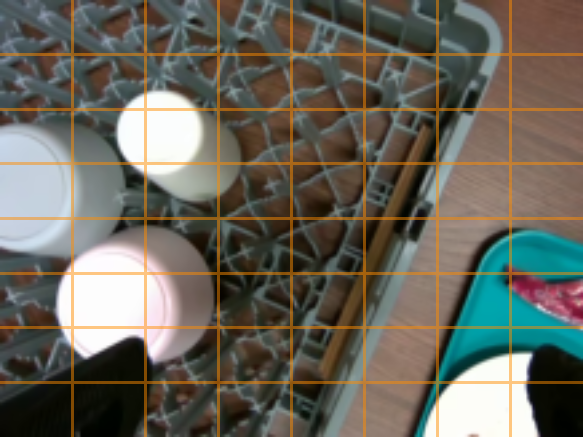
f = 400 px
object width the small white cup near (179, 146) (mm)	61
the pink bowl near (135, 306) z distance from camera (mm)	291
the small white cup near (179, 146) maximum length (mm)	101
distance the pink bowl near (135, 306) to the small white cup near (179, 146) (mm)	126
